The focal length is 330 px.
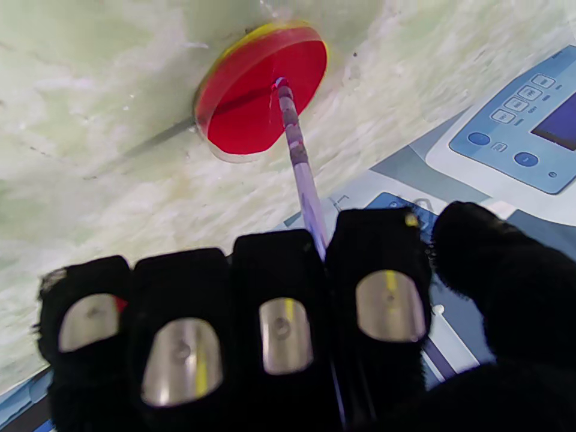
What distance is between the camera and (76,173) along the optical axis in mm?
153

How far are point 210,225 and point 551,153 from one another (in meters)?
0.508

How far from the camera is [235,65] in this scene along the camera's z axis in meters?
0.143

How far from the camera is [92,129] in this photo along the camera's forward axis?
0.138m

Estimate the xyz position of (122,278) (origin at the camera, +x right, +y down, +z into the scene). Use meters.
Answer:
(-0.041, 0.015, 0.081)

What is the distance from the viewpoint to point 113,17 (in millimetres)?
106

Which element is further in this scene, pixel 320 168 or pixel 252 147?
pixel 320 168

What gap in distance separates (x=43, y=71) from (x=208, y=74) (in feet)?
0.207

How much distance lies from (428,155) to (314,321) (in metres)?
0.499

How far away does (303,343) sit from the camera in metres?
0.063

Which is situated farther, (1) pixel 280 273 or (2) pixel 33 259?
(2) pixel 33 259

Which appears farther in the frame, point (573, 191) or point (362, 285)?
point (573, 191)

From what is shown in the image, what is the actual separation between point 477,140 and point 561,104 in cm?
15.5

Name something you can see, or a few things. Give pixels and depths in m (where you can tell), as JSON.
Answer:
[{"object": "small round culture dish", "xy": [261, 90], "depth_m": 0.164}, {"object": "thin clear glass rod", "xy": [300, 162]}]

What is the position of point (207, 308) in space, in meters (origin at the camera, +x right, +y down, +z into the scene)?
(-0.016, 0.019, 0.066)

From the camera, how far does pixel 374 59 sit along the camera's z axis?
220 mm

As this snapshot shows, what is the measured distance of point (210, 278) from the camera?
0.072 metres

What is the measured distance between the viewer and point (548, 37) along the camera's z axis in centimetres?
41.3
